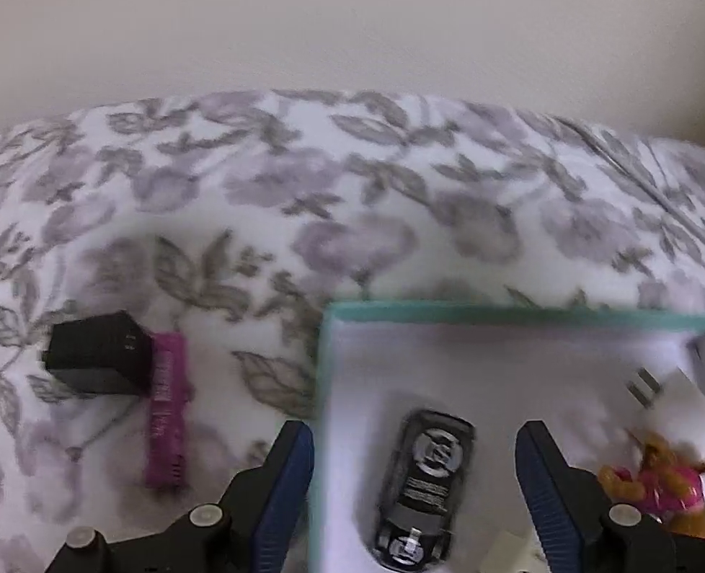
The black charger block at (96, 354) has a depth from the camera of 0.183 m.
The nearer to the camera, of the black toy car at (424, 489) and the magenta bar at (166, 410), is the black toy car.
Pixel (96, 392) is at a depth of 0.210 m.
